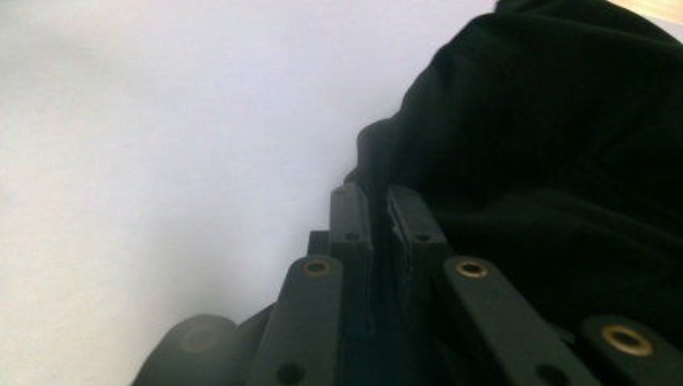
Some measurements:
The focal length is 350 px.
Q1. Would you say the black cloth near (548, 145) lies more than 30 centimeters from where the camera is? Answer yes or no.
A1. no

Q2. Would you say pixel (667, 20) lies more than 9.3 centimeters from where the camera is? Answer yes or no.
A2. yes

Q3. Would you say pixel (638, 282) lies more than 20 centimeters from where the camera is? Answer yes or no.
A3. no

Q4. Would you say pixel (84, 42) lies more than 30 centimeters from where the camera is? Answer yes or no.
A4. no

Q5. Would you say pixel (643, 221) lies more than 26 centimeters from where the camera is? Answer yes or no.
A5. no

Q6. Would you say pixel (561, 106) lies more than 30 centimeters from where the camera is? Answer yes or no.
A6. no

